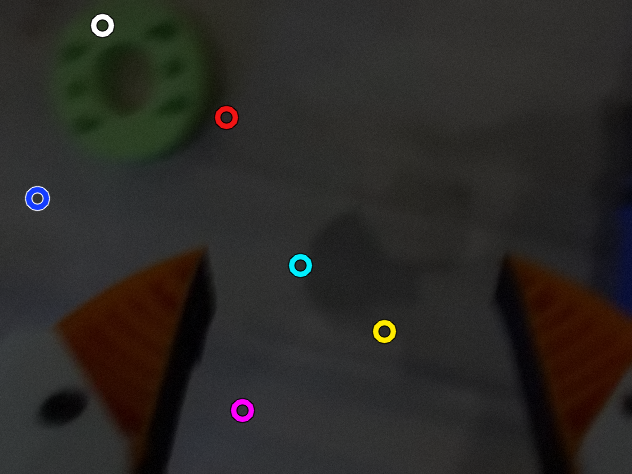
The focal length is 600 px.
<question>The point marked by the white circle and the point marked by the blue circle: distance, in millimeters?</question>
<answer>About 114mm</answer>
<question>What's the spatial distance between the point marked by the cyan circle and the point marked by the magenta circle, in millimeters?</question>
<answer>About 96mm</answer>
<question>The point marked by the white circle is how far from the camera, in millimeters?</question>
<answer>About 349mm</answer>
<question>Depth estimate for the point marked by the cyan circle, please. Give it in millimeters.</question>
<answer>About 350mm</answer>
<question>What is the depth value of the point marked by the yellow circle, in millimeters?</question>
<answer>About 341mm</answer>
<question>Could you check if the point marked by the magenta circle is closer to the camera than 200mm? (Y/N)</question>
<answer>N</answer>
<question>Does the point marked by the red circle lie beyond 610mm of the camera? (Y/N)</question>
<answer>N</answer>
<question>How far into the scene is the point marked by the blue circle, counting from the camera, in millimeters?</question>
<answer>About 382mm</answer>
